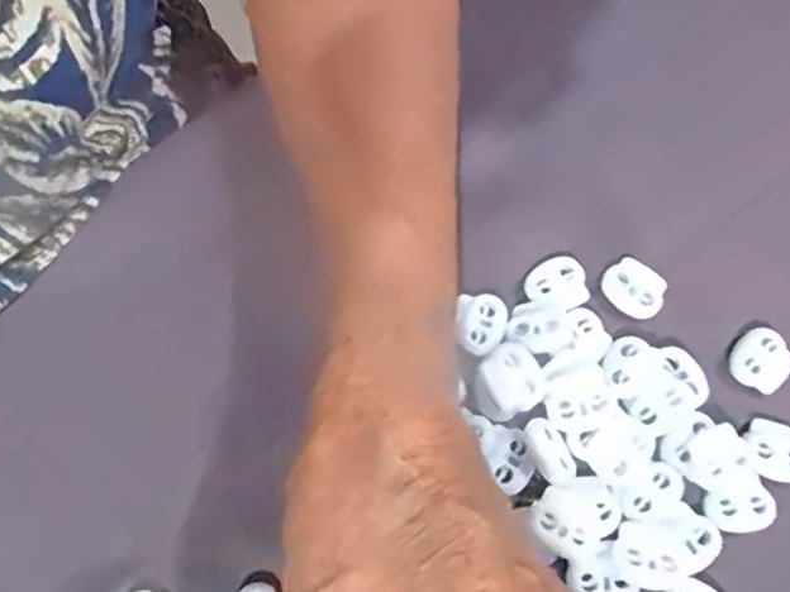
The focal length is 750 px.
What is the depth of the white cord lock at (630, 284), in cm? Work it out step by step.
Opposite edges: (605, 270), (662, 307)
Actual span ≈ 2.4 cm
Span in pixels = sqrt((662 - 605)^2 + (307 - 270)^2) = 68 px
Distance from the camera = focal length * actual span / span in pixels = 750 * 2.4 / 68 = 26.5 cm
